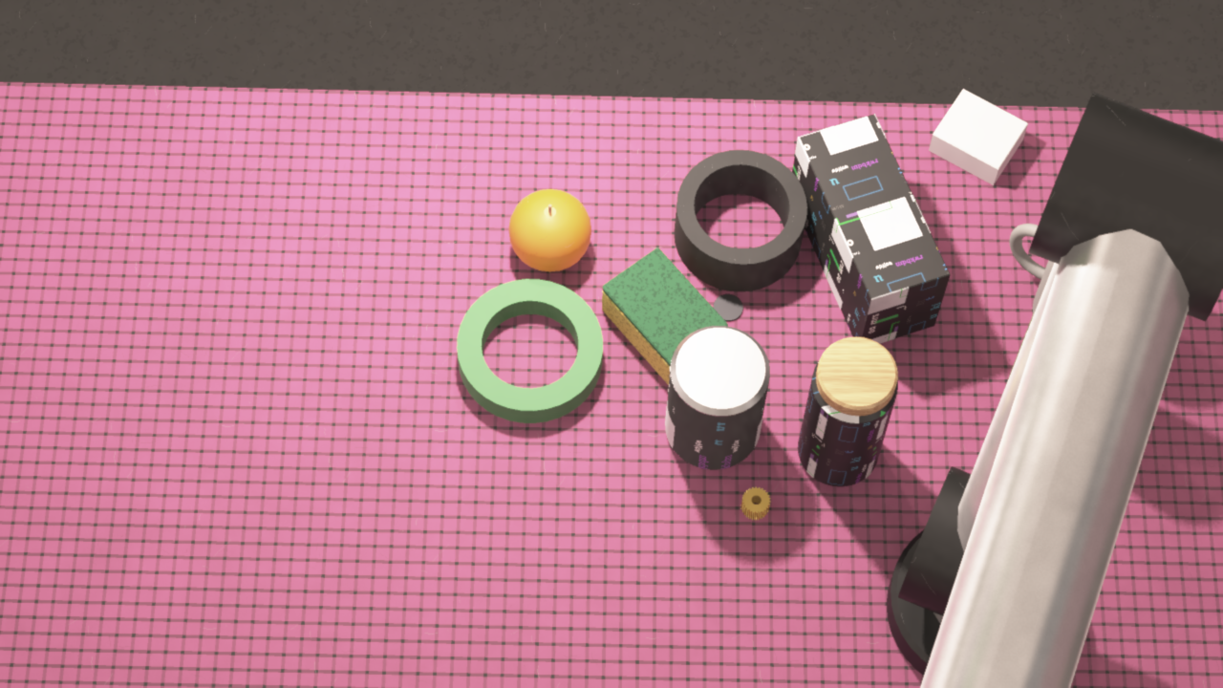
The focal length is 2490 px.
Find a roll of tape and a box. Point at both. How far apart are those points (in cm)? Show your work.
Roll of tape: at (744, 181), depth: about 201.2 cm
Box: at (977, 137), depth: about 202.9 cm
Offset across the image: about 19.4 cm
Depth offset = 202.9 - 201.2 = 1.7 cm
Distance = sqrt(offset across the image^2 + depth offset^2) = sqrt(19.4^2 + 1.7^2) = 19.5 cm
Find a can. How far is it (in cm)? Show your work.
Position in the image: (717, 397)
Opposite edges: (668, 389), (764, 405)
Size in pixels = sqrt((764 - 668)^2 + (405 - 389)^2) = 97 px
Physical size: about 7.2 cm
Depth = focal length * physical size / size in pixels = 2490 * 7.2 / 97 = 184.8 cm
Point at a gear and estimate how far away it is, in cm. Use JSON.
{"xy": [755, 508], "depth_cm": 189.6}
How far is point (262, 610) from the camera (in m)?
1.869
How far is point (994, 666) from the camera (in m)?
1.357
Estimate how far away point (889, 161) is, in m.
1.945
